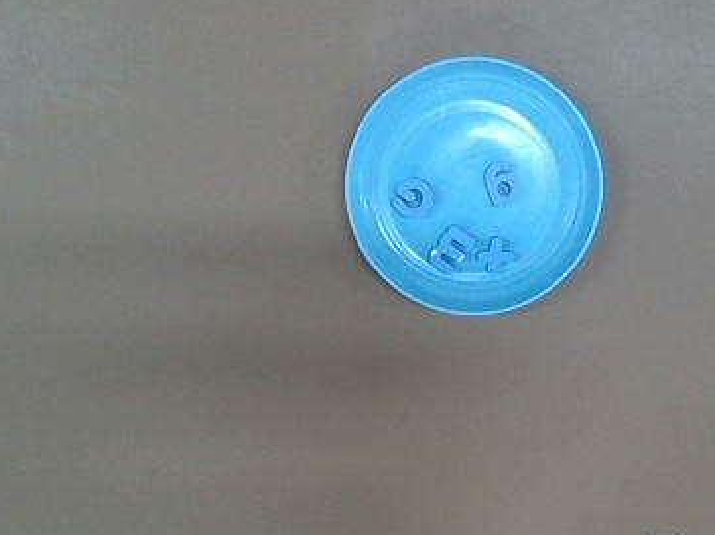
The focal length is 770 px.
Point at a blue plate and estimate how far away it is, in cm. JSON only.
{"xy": [473, 172], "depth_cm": 60.0}
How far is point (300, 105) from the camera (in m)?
0.599
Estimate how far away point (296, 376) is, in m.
0.640
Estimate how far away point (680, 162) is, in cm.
59.9
